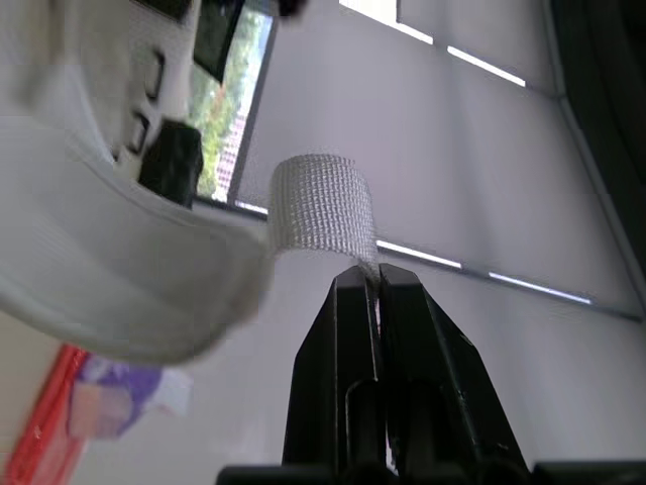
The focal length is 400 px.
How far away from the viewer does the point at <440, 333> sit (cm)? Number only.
7.0
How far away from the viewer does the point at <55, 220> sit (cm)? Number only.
15.2
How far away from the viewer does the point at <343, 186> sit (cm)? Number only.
9.9
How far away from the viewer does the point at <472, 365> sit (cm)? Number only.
6.7
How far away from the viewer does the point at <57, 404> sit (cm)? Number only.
33.5
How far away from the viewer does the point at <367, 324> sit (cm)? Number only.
7.2
